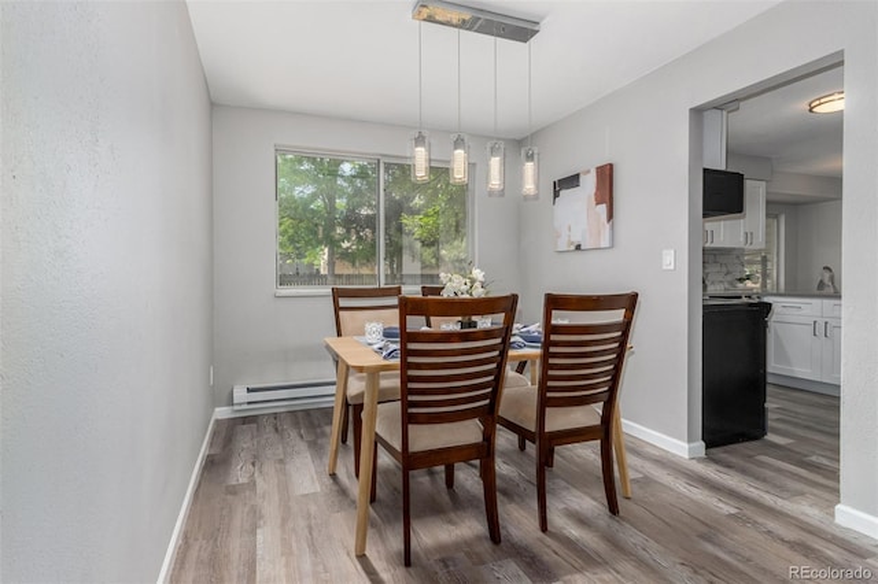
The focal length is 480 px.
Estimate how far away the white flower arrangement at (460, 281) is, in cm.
236.1
